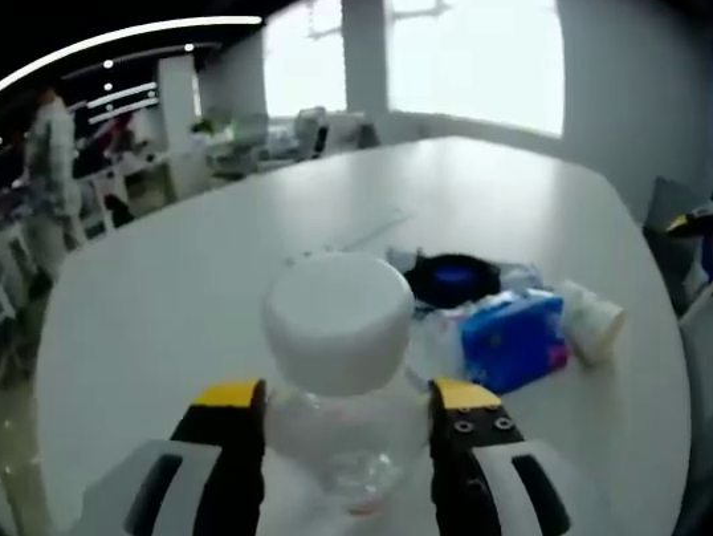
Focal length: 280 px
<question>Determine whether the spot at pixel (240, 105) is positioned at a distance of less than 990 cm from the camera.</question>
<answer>yes</answer>
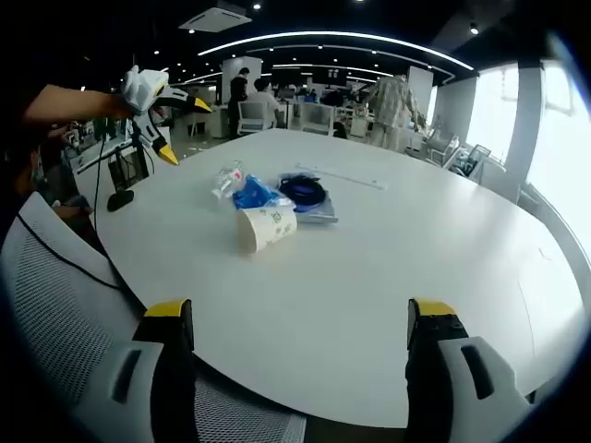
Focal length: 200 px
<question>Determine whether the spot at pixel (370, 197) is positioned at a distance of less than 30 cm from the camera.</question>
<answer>no</answer>
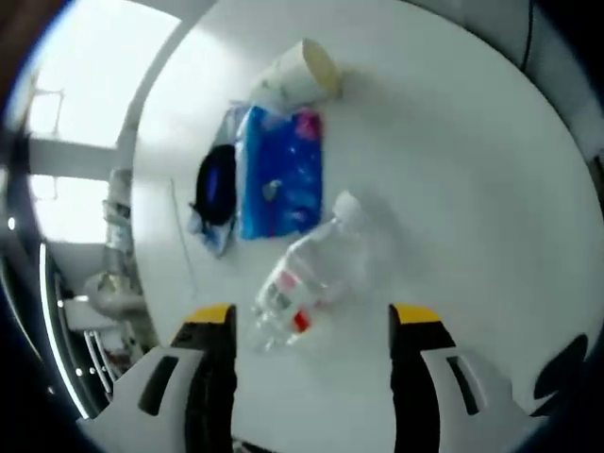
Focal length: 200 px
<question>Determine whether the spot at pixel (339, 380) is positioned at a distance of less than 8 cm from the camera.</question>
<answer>no</answer>
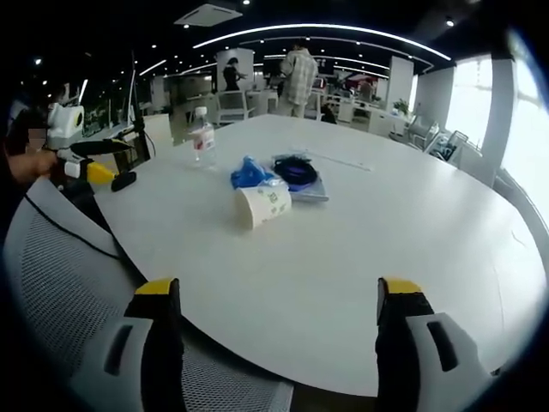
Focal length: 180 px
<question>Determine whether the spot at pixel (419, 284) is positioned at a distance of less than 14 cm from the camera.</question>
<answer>no</answer>
